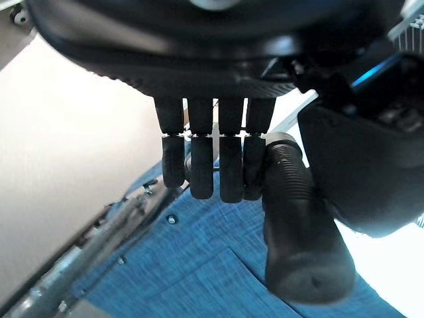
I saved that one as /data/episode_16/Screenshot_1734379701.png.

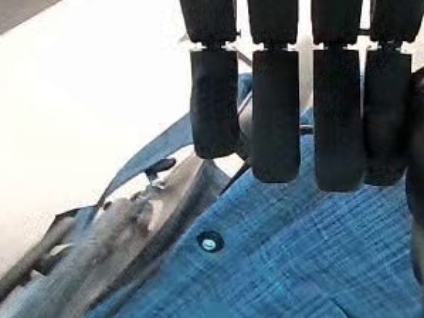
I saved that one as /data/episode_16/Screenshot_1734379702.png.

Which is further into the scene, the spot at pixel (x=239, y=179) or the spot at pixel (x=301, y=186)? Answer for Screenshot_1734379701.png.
the spot at pixel (x=239, y=179)
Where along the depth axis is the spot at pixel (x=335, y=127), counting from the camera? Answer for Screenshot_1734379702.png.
0.101 m
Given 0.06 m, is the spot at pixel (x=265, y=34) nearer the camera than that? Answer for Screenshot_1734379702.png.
no
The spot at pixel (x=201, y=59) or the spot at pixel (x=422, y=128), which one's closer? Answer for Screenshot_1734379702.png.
the spot at pixel (x=422, y=128)
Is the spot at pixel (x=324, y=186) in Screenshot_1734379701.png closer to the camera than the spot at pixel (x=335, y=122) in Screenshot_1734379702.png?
yes
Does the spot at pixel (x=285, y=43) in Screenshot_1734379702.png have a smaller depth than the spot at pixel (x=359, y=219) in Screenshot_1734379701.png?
no
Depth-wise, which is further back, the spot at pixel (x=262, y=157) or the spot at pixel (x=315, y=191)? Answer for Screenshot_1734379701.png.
the spot at pixel (x=262, y=157)
